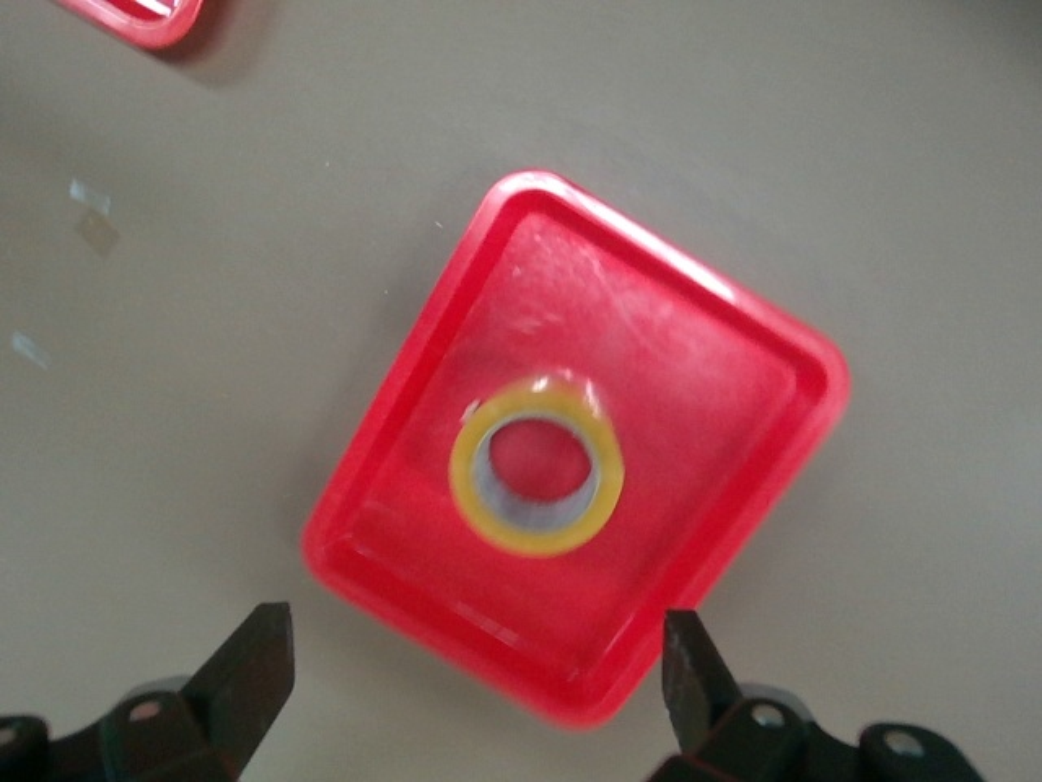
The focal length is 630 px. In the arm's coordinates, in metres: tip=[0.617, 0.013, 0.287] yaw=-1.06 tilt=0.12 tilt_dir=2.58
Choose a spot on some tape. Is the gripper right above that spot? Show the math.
Tape: pixel (538, 528)
Where the gripper would land: (549, 406)
Offset right in the image ≈ -0.005 m
Offset up in the image ≈ -0.075 m
Image right, in the arm's axes = (cos(yaw), sin(yaw)) = (cos(-1.06), sin(-1.06)) = (0.489, -0.872)
Image up, in the arm's axes = (-sin(yaw), cos(yaw)) = (0.872, 0.489)
Move = offset right × image right + offset up × image up = -0.005 × (0.489, -0.872) + (-0.075) × (0.872, 0.489) = (-0.068, -0.032) m
Goal = tip + move = (0.617, 0.013) + (-0.068, -0.032) = (0.549, -0.019) m
Length of the move = √((-0.068)² + (-0.032)²) = 0.075 m
Lined up (within 0.02 m)? 0.075 ≥ 0.02, so no
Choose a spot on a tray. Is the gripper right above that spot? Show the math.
Tray: pixel (700, 375)
Where the gripper would land: (549, 406)
Offset right in the image ≈ 0.103 m
Offset up in the image ≈ 0.022 m
Image right, in the arm's axes = (cos(yaw), sin(yaw)) = (cos(-1.06), sin(-1.06)) = (0.489, -0.872)
Image up, in the arm's axes = (-sin(yaw), cos(yaw)) = (0.872, 0.489)
Move = offset right × image right + offset up × image up = 0.103 × (0.489, -0.872) + 0.022 × (0.872, 0.489) = (0.070, -0.079) m
Goal = tip + move = (0.617, 0.013) + (0.070, -0.079) = (0.687, -0.066) m
Length of the move = √(0.070² + (-0.079)²) = 0.106 m
Lined up (within 0.02 m)? 0.106 ≥ 0.02, so no
